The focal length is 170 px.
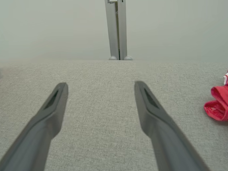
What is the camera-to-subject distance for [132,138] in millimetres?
233

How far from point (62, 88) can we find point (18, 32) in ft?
2.89

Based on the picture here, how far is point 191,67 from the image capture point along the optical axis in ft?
1.27

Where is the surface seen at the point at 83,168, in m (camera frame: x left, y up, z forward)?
(0.038, -0.100, 0.204)

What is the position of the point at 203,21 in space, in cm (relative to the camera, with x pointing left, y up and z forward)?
(-31.9, 22.8, 61.3)

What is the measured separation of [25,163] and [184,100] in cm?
27.4

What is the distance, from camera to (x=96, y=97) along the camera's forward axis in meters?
0.31

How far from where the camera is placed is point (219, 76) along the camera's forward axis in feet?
1.14

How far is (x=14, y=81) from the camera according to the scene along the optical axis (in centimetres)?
37.9

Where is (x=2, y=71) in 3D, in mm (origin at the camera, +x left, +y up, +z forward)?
(319, 40, 439)

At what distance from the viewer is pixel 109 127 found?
0.25 meters

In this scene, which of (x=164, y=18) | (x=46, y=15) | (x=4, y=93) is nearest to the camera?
(x=4, y=93)

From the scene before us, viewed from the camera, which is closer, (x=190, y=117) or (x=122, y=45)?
(x=190, y=117)

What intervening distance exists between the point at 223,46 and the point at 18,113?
2.333ft

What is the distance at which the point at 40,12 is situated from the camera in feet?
2.32

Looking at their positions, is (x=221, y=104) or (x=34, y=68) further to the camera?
(x=34, y=68)

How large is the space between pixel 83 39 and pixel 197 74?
0.53 meters

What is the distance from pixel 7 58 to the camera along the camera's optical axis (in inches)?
35.78

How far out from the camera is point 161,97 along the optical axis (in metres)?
0.30

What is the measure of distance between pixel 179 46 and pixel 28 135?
702 mm

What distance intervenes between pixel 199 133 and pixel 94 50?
0.61 meters

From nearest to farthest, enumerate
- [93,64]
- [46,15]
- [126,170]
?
[126,170]
[93,64]
[46,15]

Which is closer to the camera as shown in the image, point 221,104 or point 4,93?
point 221,104
